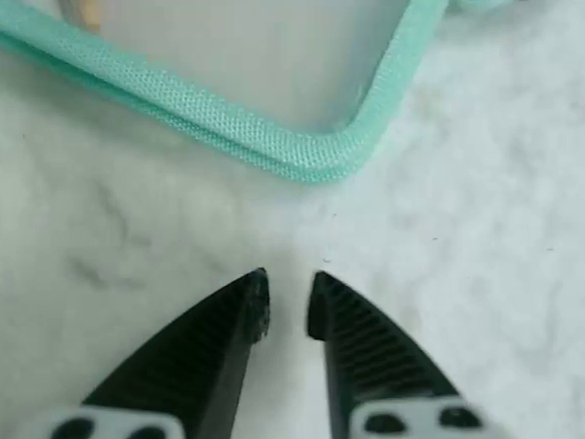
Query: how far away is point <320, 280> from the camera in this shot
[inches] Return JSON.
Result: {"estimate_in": 4.9}
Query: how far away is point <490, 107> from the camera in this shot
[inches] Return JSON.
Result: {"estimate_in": 6.4}
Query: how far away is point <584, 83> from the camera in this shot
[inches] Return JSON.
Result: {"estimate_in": 6.4}
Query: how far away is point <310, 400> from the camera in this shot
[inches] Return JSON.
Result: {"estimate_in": 5.9}
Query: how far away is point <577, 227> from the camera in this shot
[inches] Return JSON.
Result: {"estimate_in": 6.2}
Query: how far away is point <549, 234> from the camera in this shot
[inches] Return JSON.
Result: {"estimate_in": 6.2}
